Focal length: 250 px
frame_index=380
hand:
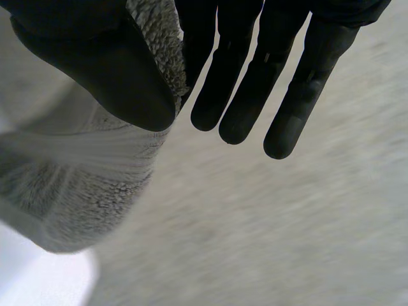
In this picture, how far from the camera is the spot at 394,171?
25.8 inches

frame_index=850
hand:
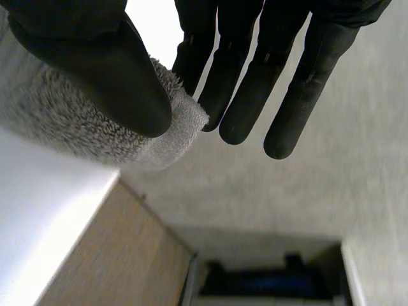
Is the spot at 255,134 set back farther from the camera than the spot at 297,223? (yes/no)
no

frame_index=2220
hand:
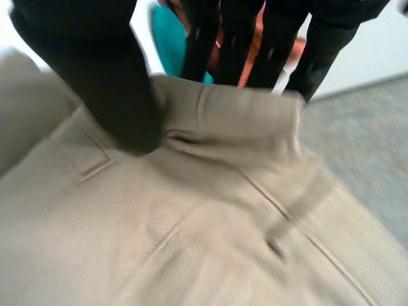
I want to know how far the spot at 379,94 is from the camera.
30.5 inches

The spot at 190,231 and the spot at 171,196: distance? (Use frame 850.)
10.7 inches

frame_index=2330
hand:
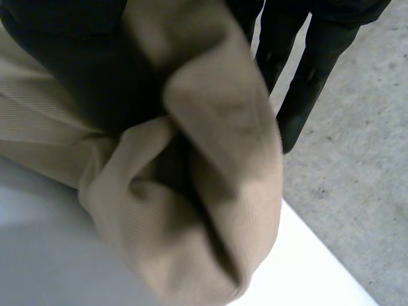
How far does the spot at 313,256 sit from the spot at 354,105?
13.1 inches

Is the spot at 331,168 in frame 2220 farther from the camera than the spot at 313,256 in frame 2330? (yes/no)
yes

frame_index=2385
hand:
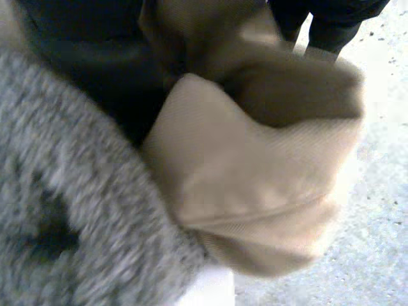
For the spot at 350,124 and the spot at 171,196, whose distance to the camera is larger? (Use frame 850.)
the spot at 171,196

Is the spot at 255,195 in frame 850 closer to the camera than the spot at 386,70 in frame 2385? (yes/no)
no

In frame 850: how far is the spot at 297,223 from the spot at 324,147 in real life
16.3 inches

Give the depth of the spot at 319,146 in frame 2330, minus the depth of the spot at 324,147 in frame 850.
-8.9 inches

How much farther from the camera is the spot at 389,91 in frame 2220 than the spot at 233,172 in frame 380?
6.3 inches

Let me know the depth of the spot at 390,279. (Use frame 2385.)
18.9 inches

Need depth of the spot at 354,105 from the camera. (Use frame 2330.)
21.0 inches

